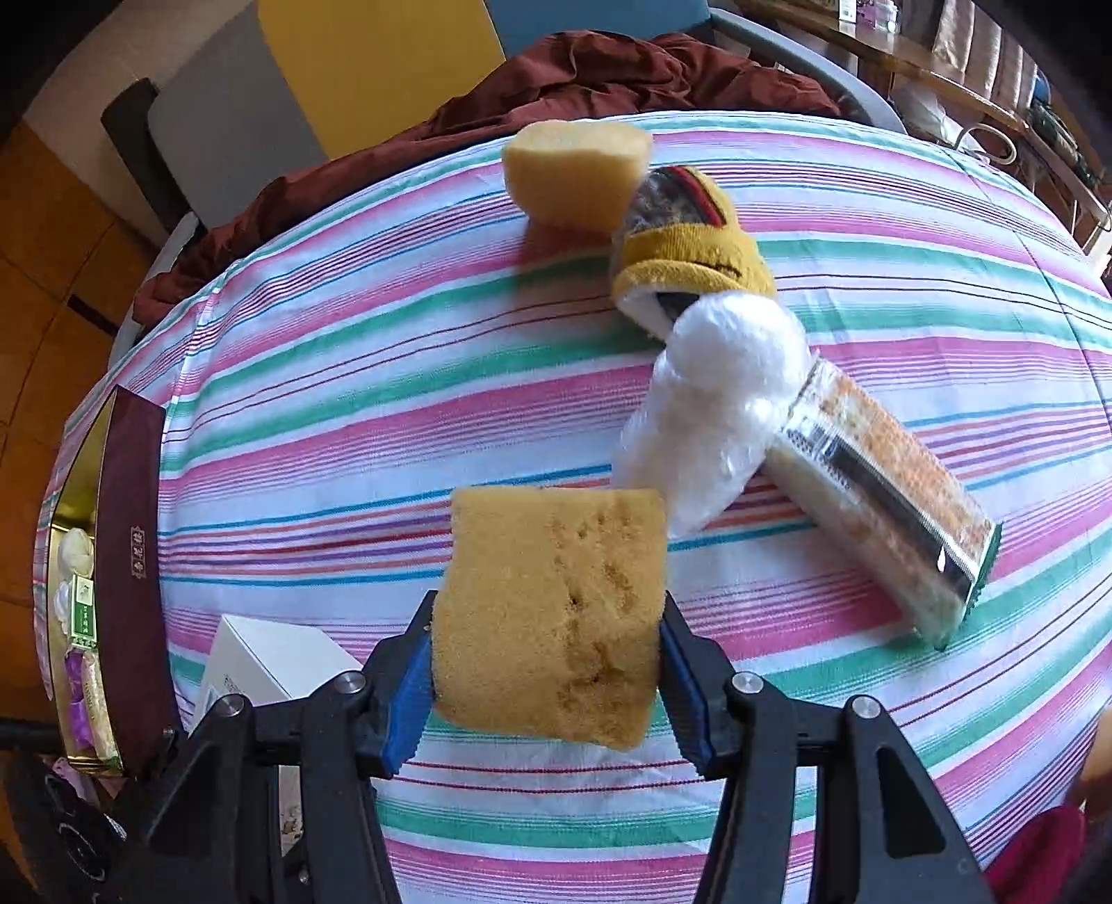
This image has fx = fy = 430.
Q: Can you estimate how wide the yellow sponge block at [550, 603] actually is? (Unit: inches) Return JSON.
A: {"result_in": 2.2}
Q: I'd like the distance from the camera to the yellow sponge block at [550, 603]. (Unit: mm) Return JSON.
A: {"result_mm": 100}
